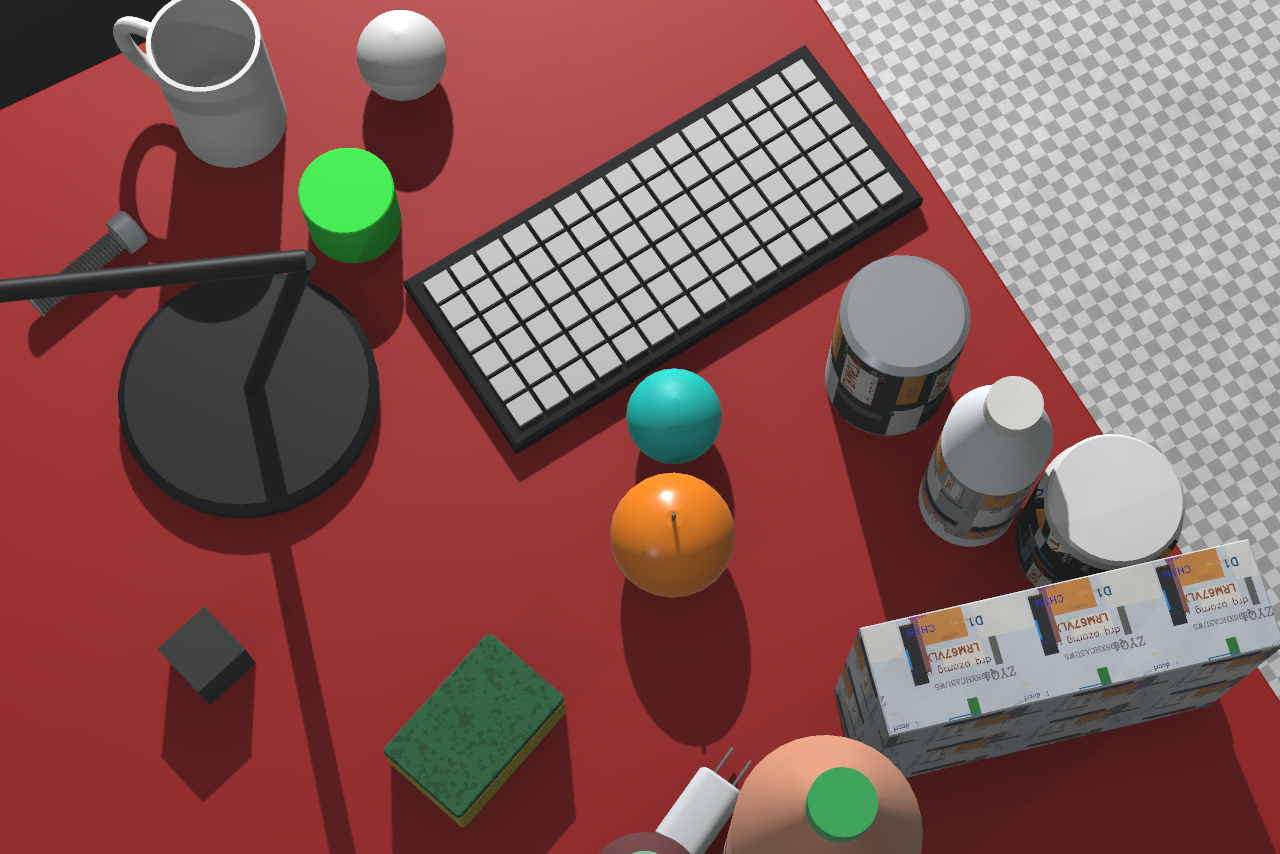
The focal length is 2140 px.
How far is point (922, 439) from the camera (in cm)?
129.5
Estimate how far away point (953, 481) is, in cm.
118.7
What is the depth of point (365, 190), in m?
1.300
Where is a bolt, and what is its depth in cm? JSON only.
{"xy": [101, 252], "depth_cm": 131.5}
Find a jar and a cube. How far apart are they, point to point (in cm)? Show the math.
Jar: at (1100, 511), depth ≈ 118.0 cm
Cube: at (207, 655), depth ≈ 121.5 cm
Gap in the image plane ≈ 50.7 cm
Depth gap = 121.5 - 118.0 = 3.5 cm
Total distance = sqrt(gap in the image plane^2 + depth gap^2) = sqrt(50.7^2 + 3.5^2) = 50.8 cm
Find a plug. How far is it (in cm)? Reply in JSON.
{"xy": [701, 809], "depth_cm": 120.0}
